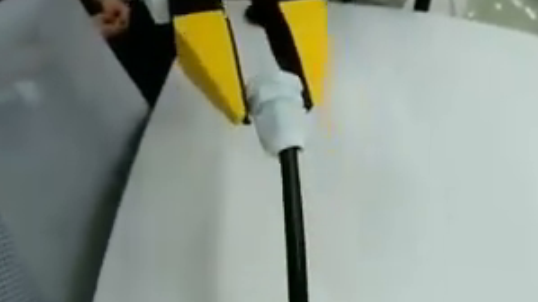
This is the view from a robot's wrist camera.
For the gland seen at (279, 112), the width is 0.019 m.
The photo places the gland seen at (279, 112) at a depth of 0.128 m.
